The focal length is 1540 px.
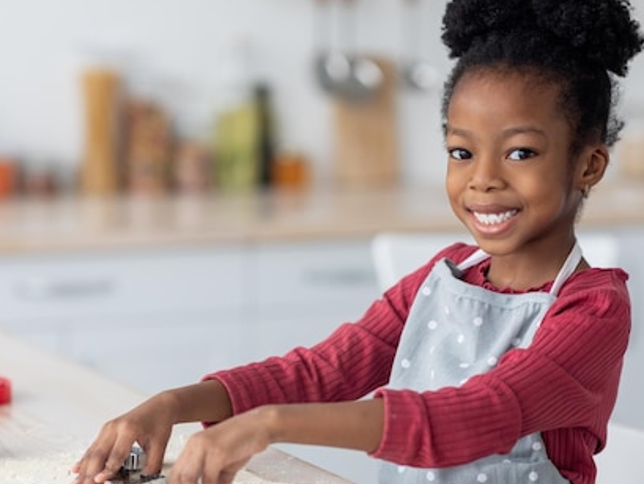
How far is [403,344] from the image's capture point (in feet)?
5.11

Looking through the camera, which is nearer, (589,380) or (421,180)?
(589,380)

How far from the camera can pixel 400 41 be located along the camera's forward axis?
3813 millimetres

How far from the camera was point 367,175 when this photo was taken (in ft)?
12.4

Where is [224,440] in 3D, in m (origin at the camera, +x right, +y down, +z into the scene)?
(-0.08, 0.15, 1.19)

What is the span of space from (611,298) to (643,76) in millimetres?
2747

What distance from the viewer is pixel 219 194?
11.8 ft

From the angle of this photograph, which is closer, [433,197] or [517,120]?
[517,120]

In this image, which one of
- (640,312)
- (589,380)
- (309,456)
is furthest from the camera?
(640,312)

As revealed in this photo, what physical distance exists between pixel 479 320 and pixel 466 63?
0.25 m

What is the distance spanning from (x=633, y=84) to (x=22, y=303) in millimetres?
1858

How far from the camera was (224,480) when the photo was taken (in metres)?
1.20

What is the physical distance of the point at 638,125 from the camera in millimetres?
4023

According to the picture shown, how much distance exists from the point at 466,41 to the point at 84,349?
163 cm

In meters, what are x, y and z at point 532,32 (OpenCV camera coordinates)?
(0.20, -0.20, 1.44)

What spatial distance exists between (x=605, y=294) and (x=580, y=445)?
0.48 ft

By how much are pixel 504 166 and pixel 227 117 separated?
2.27 meters

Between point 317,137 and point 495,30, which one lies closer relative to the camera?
point 495,30

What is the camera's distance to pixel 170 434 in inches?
55.6

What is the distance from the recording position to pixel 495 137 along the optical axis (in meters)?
1.41

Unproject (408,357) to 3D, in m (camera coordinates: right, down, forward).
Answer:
(0.09, 0.12, 1.55)

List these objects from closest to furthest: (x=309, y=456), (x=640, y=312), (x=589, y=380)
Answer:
(x=589, y=380)
(x=309, y=456)
(x=640, y=312)

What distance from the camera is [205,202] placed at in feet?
11.3
